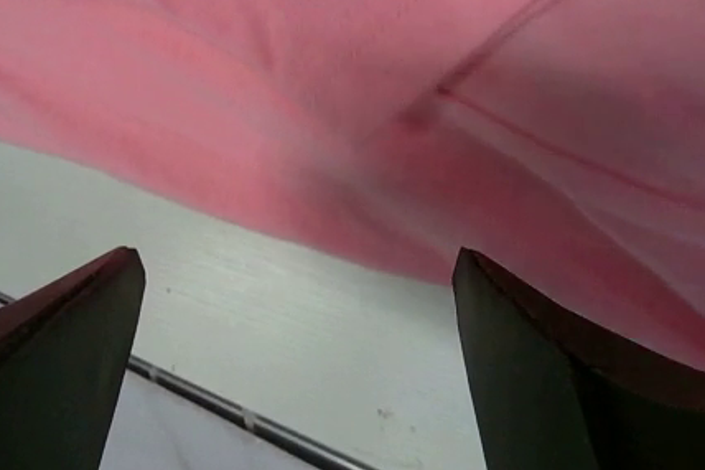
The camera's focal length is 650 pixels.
Operator: If we only count the gripper's forward direction, how far is the cloth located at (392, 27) from the fingertips?
Robot: About 48 millimeters
Operator: is the cloth on the gripper's right side
(yes/no)
Robot: Yes
